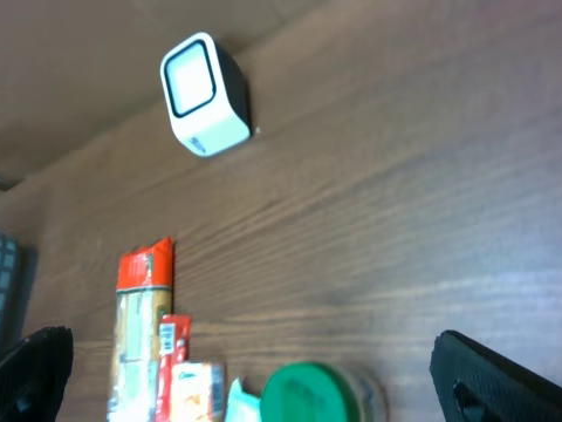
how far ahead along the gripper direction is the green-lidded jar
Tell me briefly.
4.1 inches along the approach axis.
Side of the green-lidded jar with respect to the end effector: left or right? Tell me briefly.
Hmm, right.
